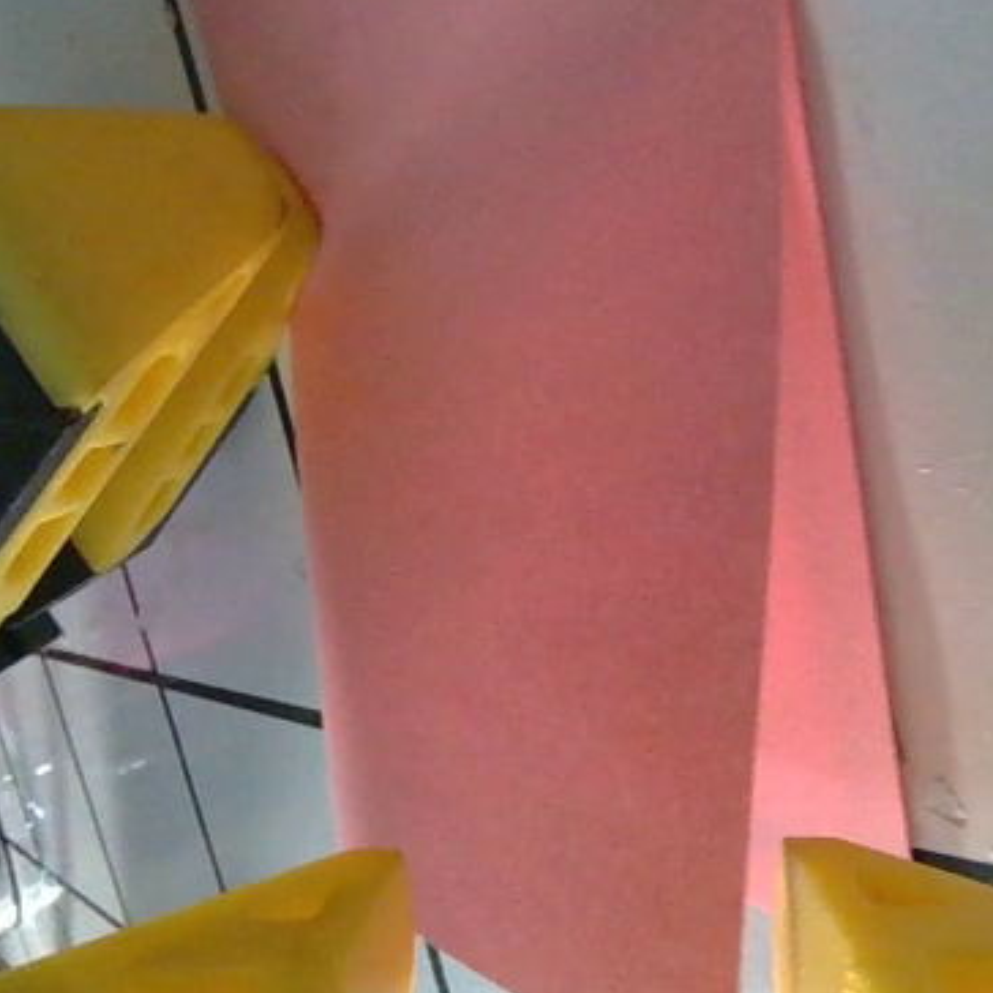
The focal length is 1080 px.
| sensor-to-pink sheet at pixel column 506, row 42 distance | 12 cm |
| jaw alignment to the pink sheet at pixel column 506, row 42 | left 1 cm, up 7 cm |
